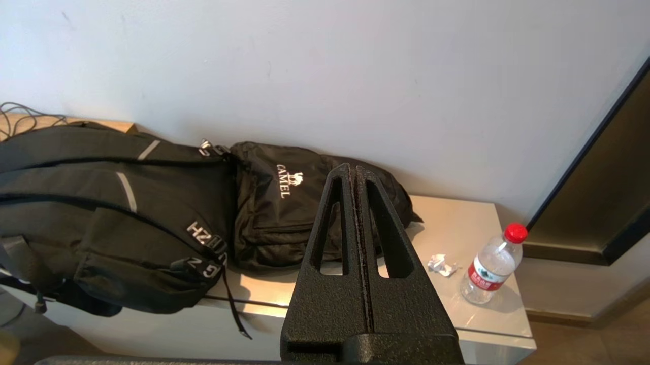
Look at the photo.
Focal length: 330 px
Q: Tell me the distance between the camera and the spot at (170, 350). Measure in centimeters.
A: 91.5 cm
Q: Need the camera-distance difference: the spot at (566, 222) minus the spot at (417, 144). Measure in centimeters.
A: 14.6 cm
Q: Is the camera more than 27 cm away from the spot at (79, 266)? Answer yes or no.
A: yes
Q: From where this photo was taken, how far away is the spot at (350, 303) in centimeters?
A: 7.4 cm
Q: For this image, is the spot at (352, 143) less than 50 cm away from the camera? Answer yes or no.
A: no
Q: how far the spot at (170, 350) from the spot at (79, 266)
Measure in centimeters.
A: 55.2 cm
